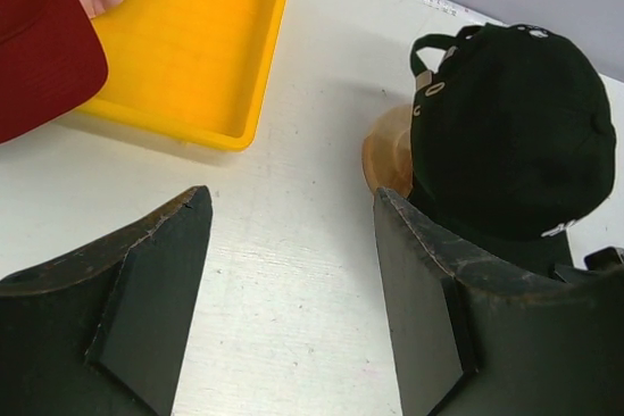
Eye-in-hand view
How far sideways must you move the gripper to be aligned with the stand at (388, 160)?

Right 4.0 in.

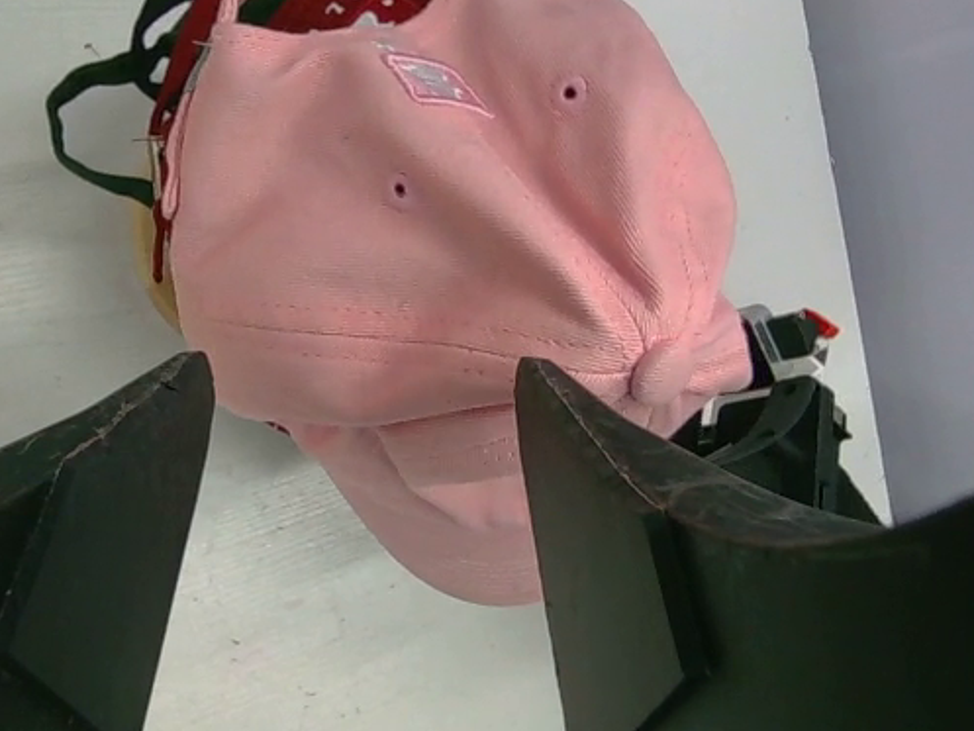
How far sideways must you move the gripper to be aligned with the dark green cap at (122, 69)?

Left 3.3 in.

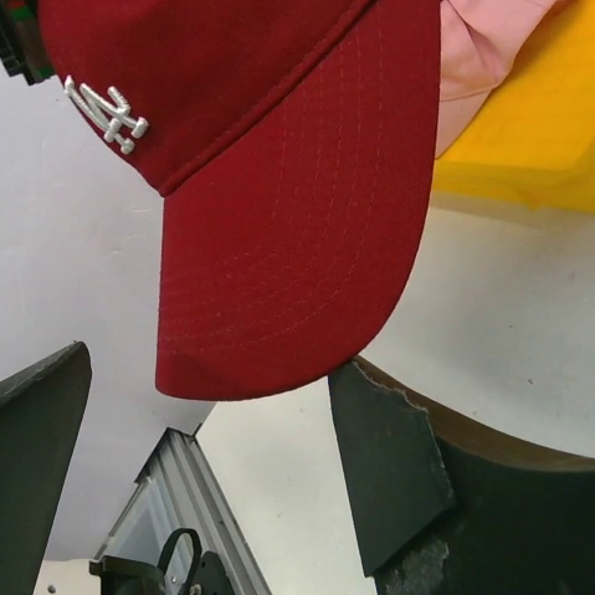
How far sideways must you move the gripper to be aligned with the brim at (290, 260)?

Right 0.9 in.

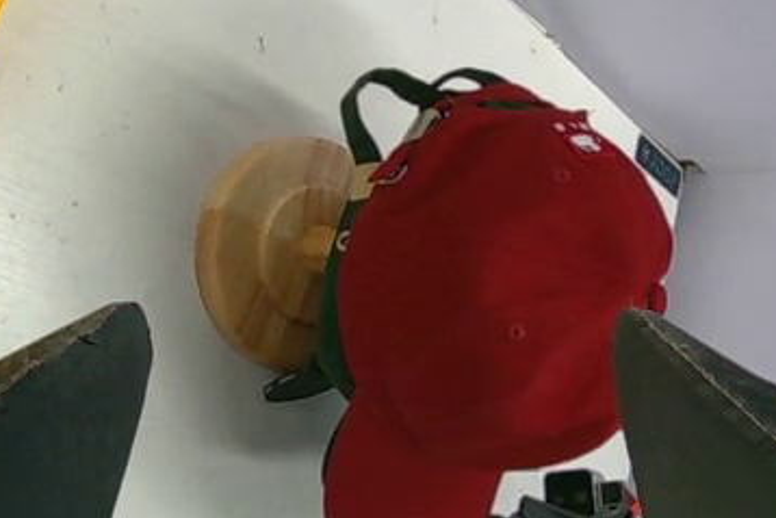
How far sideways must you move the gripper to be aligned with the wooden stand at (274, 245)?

Left 3.2 in.

